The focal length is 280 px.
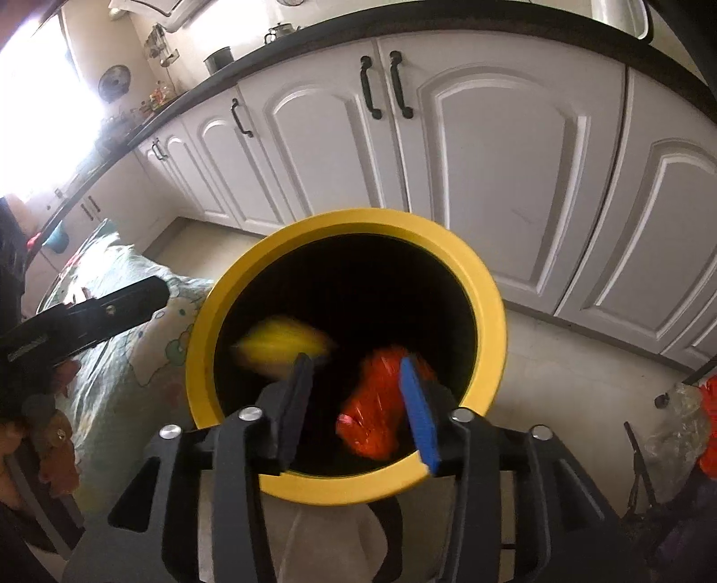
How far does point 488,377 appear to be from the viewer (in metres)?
0.155

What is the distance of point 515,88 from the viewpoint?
0.265 m

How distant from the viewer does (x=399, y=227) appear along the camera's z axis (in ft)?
0.865

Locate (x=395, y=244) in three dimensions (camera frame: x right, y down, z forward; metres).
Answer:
(0.040, -0.051, 0.277)

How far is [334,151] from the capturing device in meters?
0.557

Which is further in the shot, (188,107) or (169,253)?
(169,253)

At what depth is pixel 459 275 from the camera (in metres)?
0.222

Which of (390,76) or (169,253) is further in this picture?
(169,253)

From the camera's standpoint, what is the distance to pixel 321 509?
0.588ft

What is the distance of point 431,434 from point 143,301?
14.7 centimetres

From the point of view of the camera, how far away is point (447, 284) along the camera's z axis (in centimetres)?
24.6

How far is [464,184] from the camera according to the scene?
46.1cm

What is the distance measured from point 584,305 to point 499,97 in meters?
0.486

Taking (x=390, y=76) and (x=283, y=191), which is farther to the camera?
(x=283, y=191)

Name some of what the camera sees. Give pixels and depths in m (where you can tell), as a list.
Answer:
- orange-red wrapper (377, 404)
- light blue patterned cloth (126, 359): 0.174 m
- yellow wrapper (282, 345)

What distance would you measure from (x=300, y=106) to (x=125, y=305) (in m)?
0.565

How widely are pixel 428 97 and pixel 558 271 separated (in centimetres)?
43.3

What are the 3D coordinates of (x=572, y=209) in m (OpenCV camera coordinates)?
(0.379, -0.148, 0.355)
